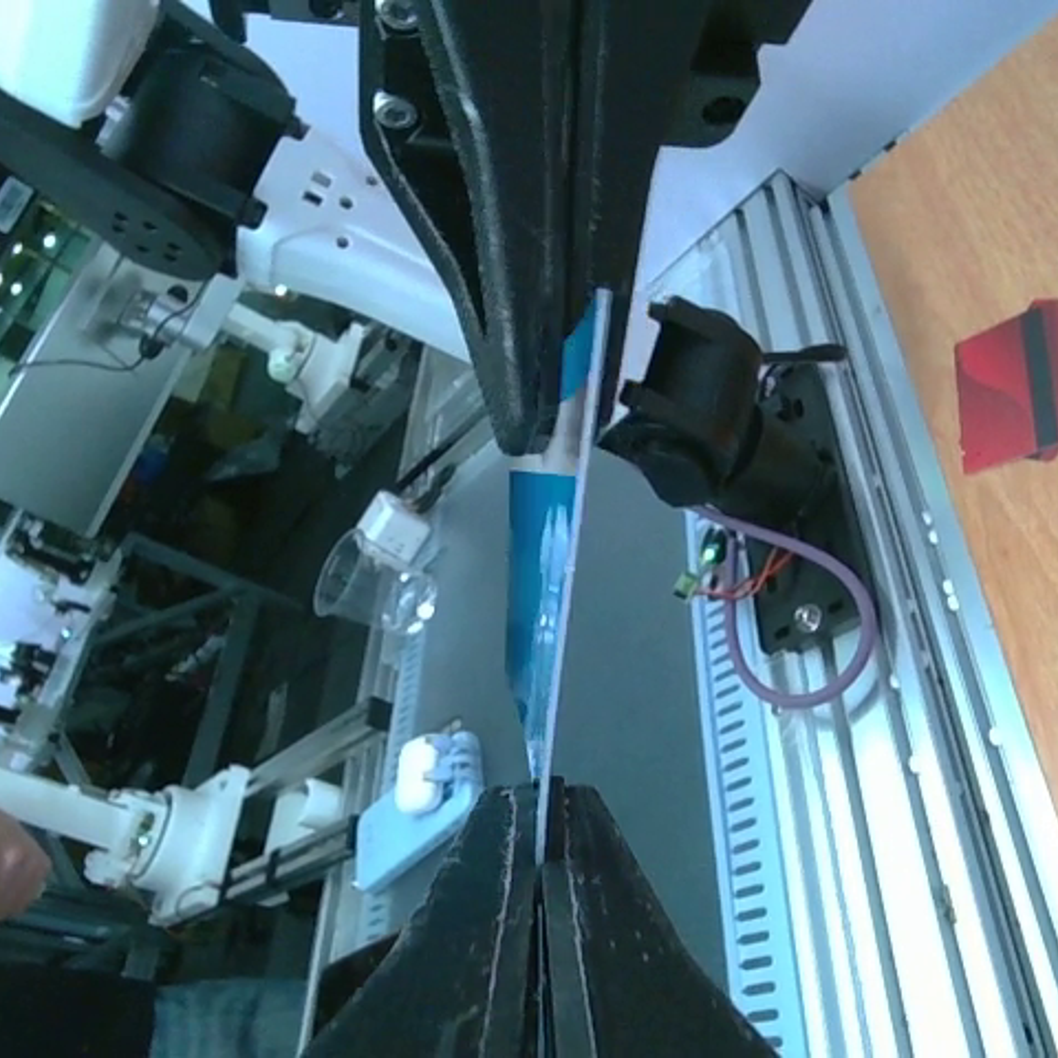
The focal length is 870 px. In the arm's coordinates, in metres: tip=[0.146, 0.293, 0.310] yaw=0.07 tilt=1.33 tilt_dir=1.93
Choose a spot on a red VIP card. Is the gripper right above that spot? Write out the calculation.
Red VIP card: at (1012, 386)
Spot straight below the gripper: right of the picture
Error right in the picture ≈ 0.021 m, ignoring height (the point only appears left of the landing spot because of the viewpoint)
Error up in the picture ≈ 0.307 m
Picture right, in the arm's axes = (cos(yaw), sin(yaw)) = (cos(0.07), sin(0.07)) = (0.998, 0.070)
Picture up, in the arm's axes = (-sin(yaw), cos(yaw)) = (-0.070, 0.998)
Move = error right * picture right + error up * picture up = 0.021 * (0.998, 0.070) + 0.307 * (-0.070, 0.998) = (-0.001, 0.308) m
Target = tip + move = (0.146, 0.293) + (-0.001, 0.308) = (0.145, 0.601) m
Length of the move = sqrt((-0.001)^2 + 0.308^2) = 0.308 m
Lined up (within 0.02 m)? 0.308 >= 0.02, so no
